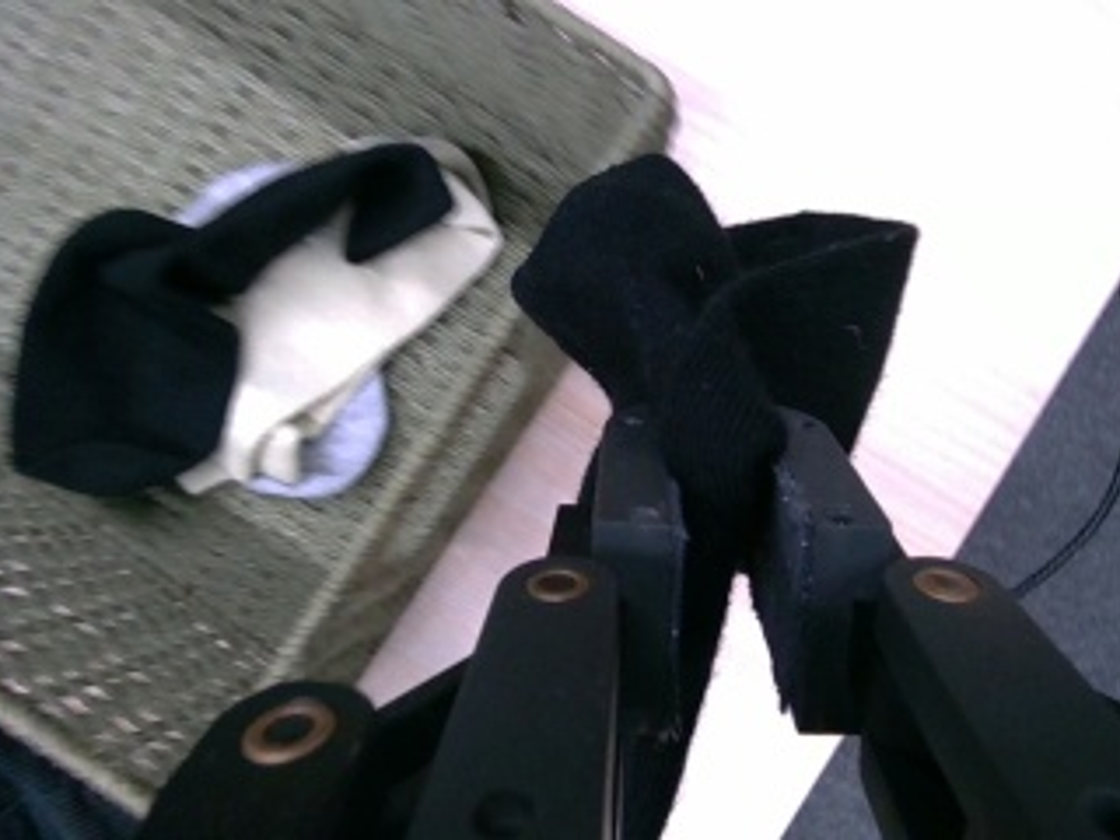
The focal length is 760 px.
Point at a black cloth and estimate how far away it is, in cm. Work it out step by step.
Position in the image: (127, 369)
Endpoints: (19, 470), (314, 166)
Size in pixels = √((314 − 19)² + (470 − 166)²) = 424 px
True size ≈ 16.3 cm
Distance from the camera = focal length × true size / size in pixels = 760 × 16.3 / 424 = 29.2 cm
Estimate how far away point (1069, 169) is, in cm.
32.5
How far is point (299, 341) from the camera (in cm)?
31.1
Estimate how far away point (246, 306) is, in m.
0.308
